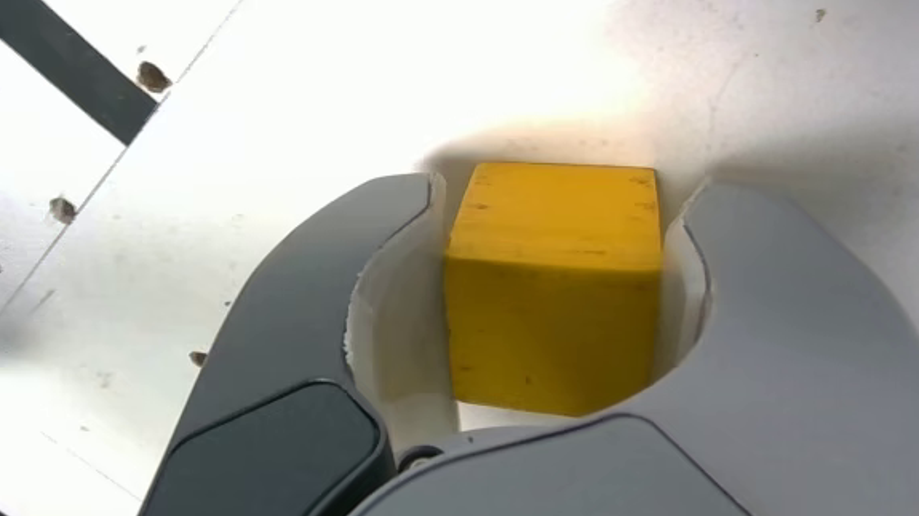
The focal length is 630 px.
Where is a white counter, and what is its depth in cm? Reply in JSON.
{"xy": [465, 2], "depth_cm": 12.8}
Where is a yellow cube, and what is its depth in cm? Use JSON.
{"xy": [553, 289], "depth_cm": 11.3}
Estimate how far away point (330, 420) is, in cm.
7.0
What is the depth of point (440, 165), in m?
0.151
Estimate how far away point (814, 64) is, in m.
0.119
